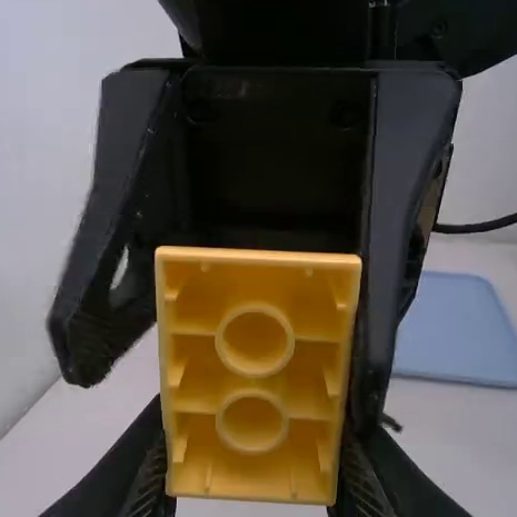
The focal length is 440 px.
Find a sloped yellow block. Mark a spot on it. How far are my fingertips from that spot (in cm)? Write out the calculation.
Where the fingertips would meet: pixel (251, 411), depth ≈ 9.5 cm
Sloped yellow block: pixel (256, 322), depth ≈ 7.2 cm
Ahead = object depth − fingertip depth = 7.2 − 9.5 = -2.3 cm
Right of the fingertips ≈ 0.1 cm
Down from the fingertips ≈ -2.3 cm
Distance = √(ahead² + right² + down²) = √((-2.3)² + 0.1² + (-2.3)²) = 3.3 cm
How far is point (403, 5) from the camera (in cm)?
16.2
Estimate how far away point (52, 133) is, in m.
0.559
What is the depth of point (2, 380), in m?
0.492
